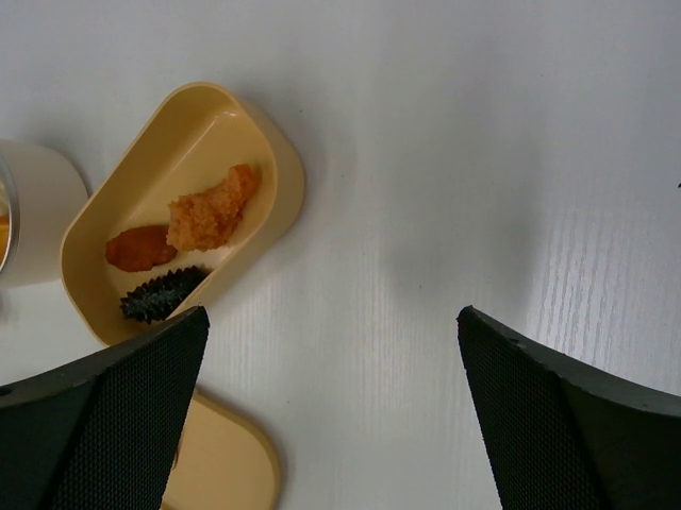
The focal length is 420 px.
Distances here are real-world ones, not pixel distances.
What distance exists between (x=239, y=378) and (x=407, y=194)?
173mm

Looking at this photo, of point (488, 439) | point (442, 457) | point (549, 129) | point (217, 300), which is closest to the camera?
point (488, 439)

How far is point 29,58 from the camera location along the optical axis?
346 millimetres

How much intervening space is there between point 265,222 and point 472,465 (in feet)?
0.608

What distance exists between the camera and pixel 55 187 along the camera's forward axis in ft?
0.995

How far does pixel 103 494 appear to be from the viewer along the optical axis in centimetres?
8.3

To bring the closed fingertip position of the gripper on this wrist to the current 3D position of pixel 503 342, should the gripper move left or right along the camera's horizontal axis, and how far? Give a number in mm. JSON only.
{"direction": "right", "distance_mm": 47}

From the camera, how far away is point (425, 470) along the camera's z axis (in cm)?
25.3

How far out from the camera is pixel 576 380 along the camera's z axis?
0.084 m

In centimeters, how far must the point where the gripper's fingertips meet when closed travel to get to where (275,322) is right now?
14.1

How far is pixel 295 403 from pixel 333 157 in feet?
0.538

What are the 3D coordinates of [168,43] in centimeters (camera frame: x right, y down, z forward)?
(-12.3, -15.4, 29.4)

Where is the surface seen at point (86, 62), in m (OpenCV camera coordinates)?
(-0.199, -0.154, 0.323)

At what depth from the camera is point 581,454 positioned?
0.075 m

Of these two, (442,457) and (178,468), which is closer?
(442,457)

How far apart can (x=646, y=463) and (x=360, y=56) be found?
0.791 feet

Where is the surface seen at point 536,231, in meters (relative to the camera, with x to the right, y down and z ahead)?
(0.104, -0.015, 0.220)

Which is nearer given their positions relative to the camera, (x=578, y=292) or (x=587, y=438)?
(x=587, y=438)

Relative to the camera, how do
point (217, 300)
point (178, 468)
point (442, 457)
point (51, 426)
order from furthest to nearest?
1. point (178, 468)
2. point (217, 300)
3. point (442, 457)
4. point (51, 426)

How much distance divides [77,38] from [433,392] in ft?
1.225

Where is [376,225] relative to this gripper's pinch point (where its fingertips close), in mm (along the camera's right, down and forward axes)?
(25, -40, 102)

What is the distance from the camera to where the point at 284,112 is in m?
0.266

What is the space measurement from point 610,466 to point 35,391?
10.0 centimetres

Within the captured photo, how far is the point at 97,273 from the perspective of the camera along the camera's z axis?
0.314 m

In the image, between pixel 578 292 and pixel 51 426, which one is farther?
pixel 578 292

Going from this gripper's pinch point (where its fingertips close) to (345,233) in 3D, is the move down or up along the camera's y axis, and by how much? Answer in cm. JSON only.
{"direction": "up", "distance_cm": 3.6}

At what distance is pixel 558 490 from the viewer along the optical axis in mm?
83
